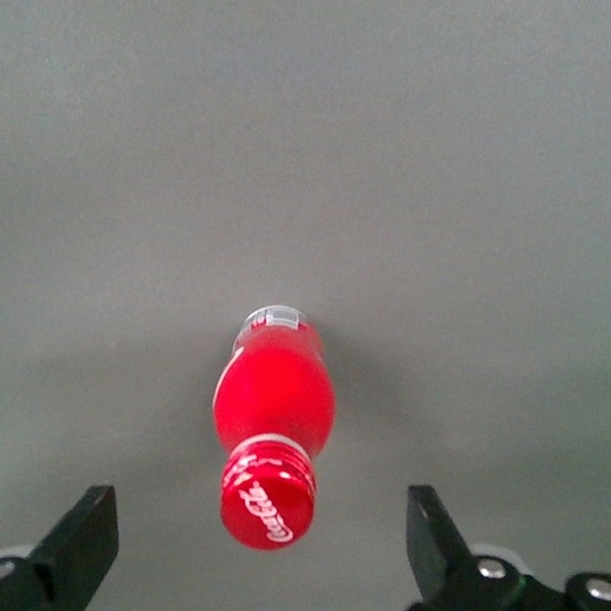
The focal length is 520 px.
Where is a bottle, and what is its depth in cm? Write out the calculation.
Position in the image: (274, 400)
Endpoints: (216, 427), (330, 427)
Apparent size = 330 - 216 = 114 px
Actual size ≈ 4.4 cm
Distance = focal length * actual size / apparent size = 520 * 4.4 / 114 = 20.1 cm
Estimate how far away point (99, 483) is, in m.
0.35
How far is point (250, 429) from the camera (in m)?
0.18
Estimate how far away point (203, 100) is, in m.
0.30
